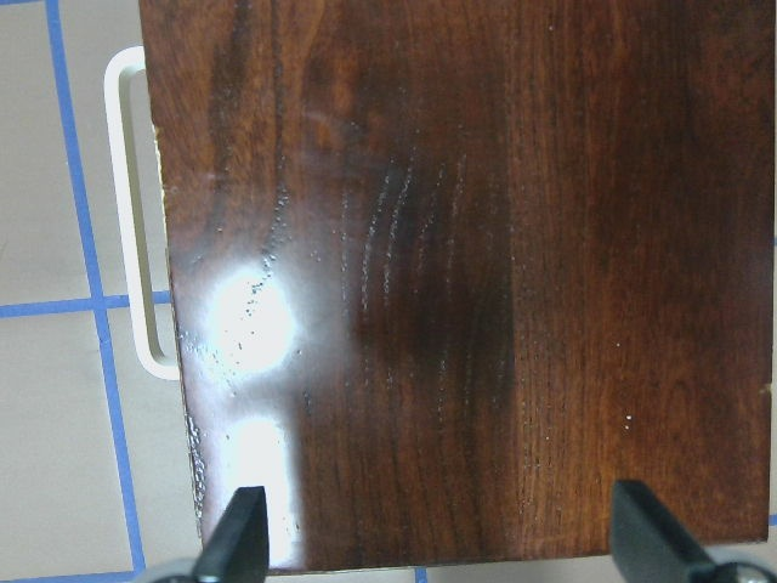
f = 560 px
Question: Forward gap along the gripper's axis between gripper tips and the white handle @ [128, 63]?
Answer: It's 134 millimetres.

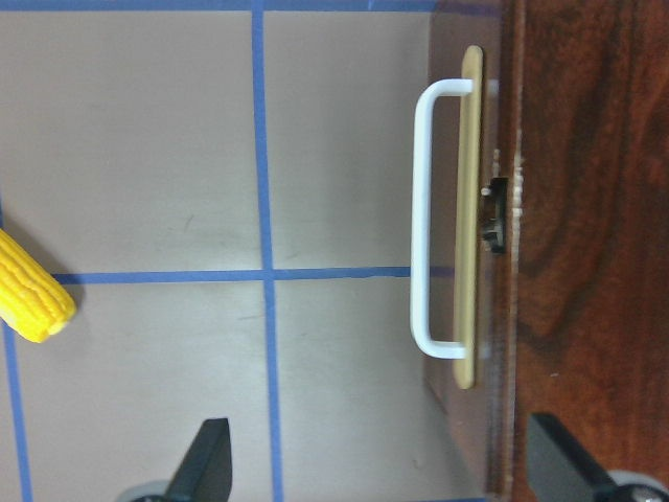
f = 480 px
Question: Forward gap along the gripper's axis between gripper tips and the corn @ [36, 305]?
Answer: It's 241 millimetres.

